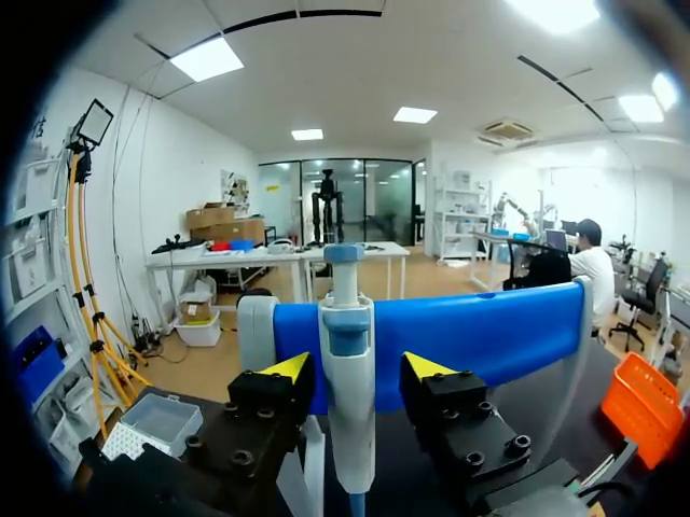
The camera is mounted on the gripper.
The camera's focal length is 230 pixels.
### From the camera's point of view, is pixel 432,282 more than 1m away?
yes

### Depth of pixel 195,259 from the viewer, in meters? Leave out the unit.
1.507

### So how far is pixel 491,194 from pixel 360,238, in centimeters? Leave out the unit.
334.5

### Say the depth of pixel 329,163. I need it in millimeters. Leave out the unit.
5276

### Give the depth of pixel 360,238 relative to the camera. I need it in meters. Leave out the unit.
5.812

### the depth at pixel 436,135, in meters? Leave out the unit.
3.815

